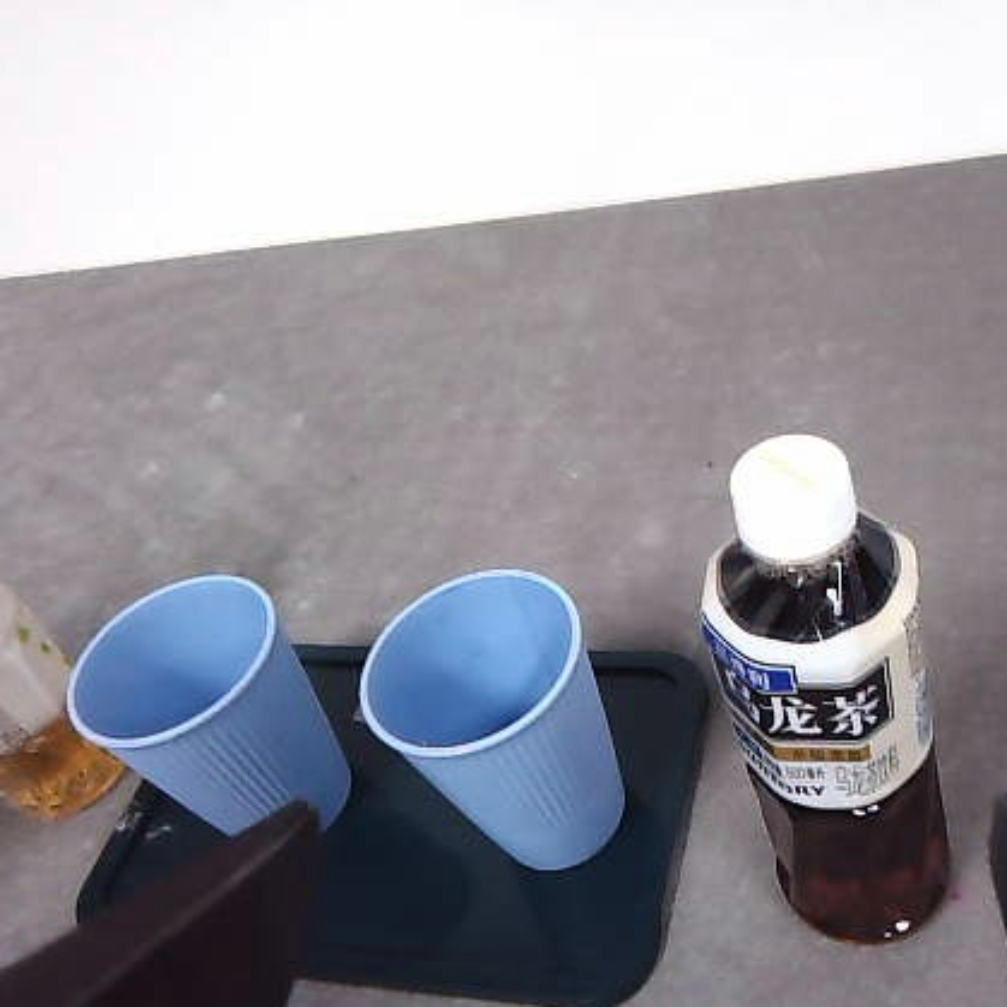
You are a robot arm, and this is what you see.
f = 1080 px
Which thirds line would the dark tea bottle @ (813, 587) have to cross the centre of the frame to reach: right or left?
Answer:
left
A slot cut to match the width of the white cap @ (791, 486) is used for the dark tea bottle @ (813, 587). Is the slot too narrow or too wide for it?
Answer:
too narrow
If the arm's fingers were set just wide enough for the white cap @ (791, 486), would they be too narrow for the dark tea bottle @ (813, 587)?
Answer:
yes
